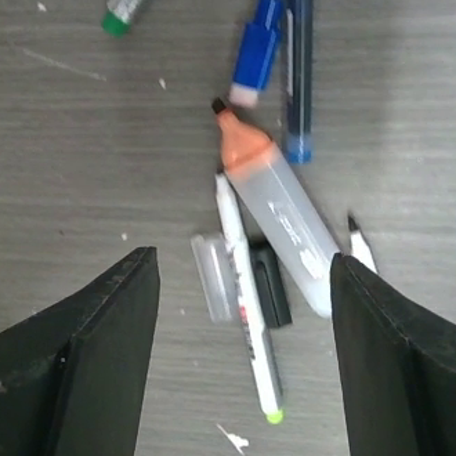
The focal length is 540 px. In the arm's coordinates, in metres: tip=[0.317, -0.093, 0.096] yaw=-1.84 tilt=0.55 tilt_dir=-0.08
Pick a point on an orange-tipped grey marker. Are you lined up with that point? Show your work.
Orange-tipped grey marker: at (264, 181)
Where the gripper would land: (264, 184)
Gap right in the image ≈ 0.001 m
Gap up in the image ≈ 0.001 m
Image right, in the arm's axes = (cos(yaw), sin(yaw)) = (cos(-1.84), sin(-1.84)) = (-0.266, -0.964)
Image up, in the arm's axes = (-sin(yaw), cos(yaw)) = (0.964, -0.266)
Move = gap right × image right + gap up × image up = 0.001 × (-0.266, -0.964) + 0.001 × (0.964, -0.266) = (0.001, -0.001) m
Target = tip + move = (0.317, -0.093) + (0.001, -0.001) = (0.318, -0.094) m
Distance to move = √(0.001² + (-0.001)²) = 0.001 m
Lined up (within 0.02 m)? 0.001 < 0.02, so yes
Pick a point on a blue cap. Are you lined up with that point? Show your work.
Blue cap: at (260, 40)
Where the gripper would land: (264, 184)
Gap right in the image ≈ -0.003 m
Gap up in the image ≈ 0.054 m
Image right, in the arm's axes = (cos(yaw), sin(yaw)) = (cos(-1.84), sin(-1.84)) = (-0.266, -0.964)
Image up, in the arm's axes = (-sin(yaw), cos(yaw)) = (0.964, -0.266)
Move = gap right × image right + gap up × image up = -0.003 × (-0.266, -0.964) + 0.054 × (0.964, -0.266) = (0.053, -0.011) m
Target = tip + move = (0.317, -0.093) + (0.053, -0.011) = (0.370, -0.104) m
Distance to move = √(0.053² + (-0.011)²) = 0.054 m
Lined up (within 0.02 m)? 0.054 ≥ 0.02, so no
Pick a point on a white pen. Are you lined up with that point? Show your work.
White pen: at (257, 337)
Where the gripper would land: (264, 184)
Gap right in the image ≈ -0.002 m
Gap up in the image ≈ -0.076 m
Image right, in the arm's axes = (cos(yaw), sin(yaw)) = (cos(-1.84), sin(-1.84)) = (-0.266, -0.964)
Image up, in the arm's axes = (-sin(yaw), cos(yaw)) = (0.964, -0.266)
Move = gap right × image right + gap up × image up = -0.002 × (-0.266, -0.964) + (-0.076) × (0.964, -0.266) = (-0.073, 0.022) m
Target = tip + move = (0.317, -0.093) + (-0.073, 0.022) = (0.244, -0.071) m
Distance to move = √((-0.073)² + 0.022²) = 0.076 m
Lined up (within 0.02 m)? 0.076 ≥ 0.02, so no
